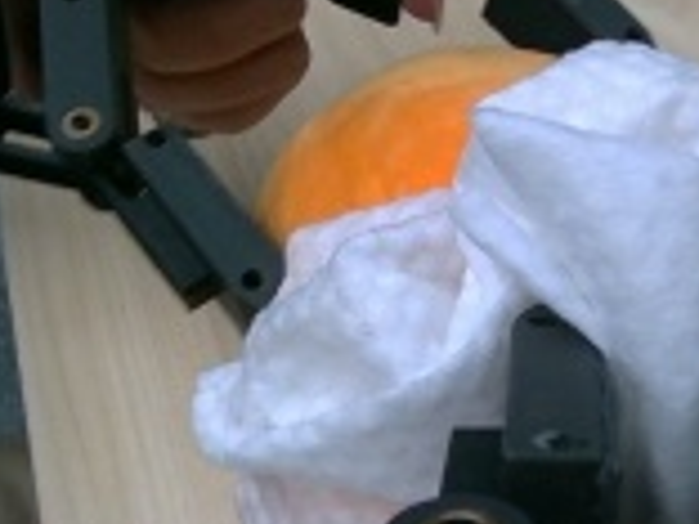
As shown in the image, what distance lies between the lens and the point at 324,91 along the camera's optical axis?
0.352m

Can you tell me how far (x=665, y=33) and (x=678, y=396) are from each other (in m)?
0.274

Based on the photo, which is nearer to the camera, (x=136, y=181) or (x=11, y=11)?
(x=136, y=181)

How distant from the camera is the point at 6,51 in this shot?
174 mm

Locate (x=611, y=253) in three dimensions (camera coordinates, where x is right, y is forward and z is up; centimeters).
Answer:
(2.3, 8.2, 0.1)

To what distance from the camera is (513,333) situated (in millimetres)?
87

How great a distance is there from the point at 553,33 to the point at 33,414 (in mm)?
181

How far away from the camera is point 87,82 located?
0.162m

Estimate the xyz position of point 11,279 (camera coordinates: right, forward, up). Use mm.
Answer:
(-101, 325, -6)

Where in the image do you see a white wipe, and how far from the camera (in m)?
[651,248], 0.081 m

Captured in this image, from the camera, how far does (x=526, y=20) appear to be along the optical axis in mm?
180

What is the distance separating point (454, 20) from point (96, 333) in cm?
16.9

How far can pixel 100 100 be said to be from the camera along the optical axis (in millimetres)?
161

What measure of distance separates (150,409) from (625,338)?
0.207 metres

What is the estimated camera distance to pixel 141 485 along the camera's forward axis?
0.255 metres

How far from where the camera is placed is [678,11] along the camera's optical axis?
333 millimetres
